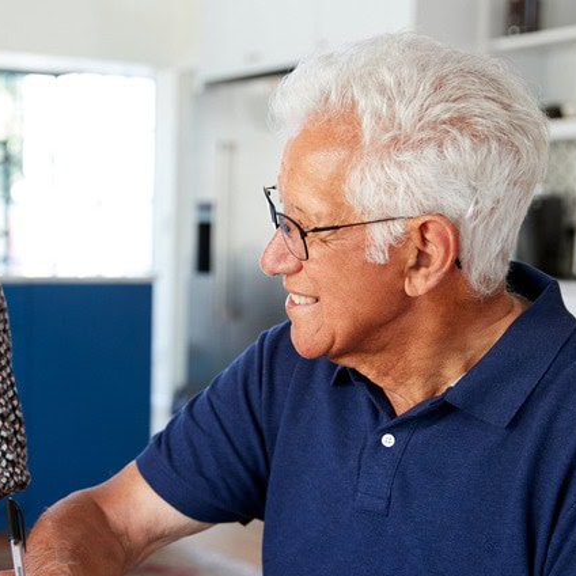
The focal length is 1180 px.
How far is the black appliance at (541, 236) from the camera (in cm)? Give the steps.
Edges: (552, 193), (552, 277)
True size ≈ 35.4 cm
Size in pixels = 277 - 193 = 84 px
Distance from the camera = focal length × true size / size in pixels = 1180 × 35.4 / 84 = 497.3 cm
